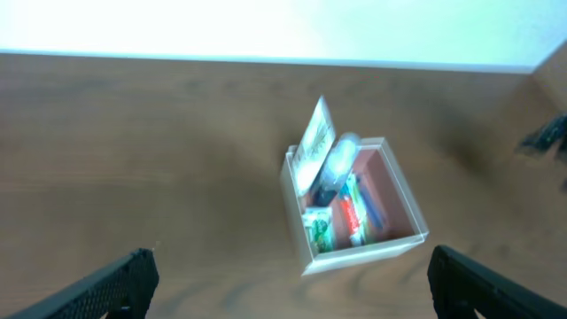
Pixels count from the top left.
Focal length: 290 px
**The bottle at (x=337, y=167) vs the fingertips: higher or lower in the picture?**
higher

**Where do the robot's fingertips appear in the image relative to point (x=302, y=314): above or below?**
above

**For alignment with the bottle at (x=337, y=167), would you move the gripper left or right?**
right

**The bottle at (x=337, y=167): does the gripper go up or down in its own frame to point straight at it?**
down

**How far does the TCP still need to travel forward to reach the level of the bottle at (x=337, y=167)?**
0.334 meters

